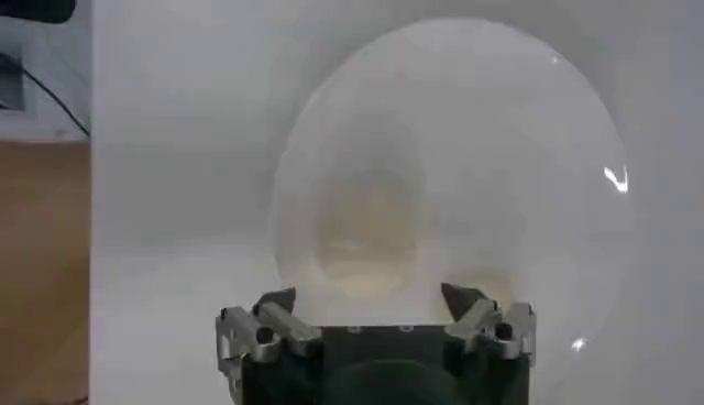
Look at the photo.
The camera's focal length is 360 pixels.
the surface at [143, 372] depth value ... 26.7 centimetres
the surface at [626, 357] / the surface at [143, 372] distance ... 43.7 centimetres
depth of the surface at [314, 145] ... 26.7 centimetres
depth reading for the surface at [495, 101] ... 29.6 centimetres
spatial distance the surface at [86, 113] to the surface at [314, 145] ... 66.7 centimetres
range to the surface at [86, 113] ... 69.3 centimetres
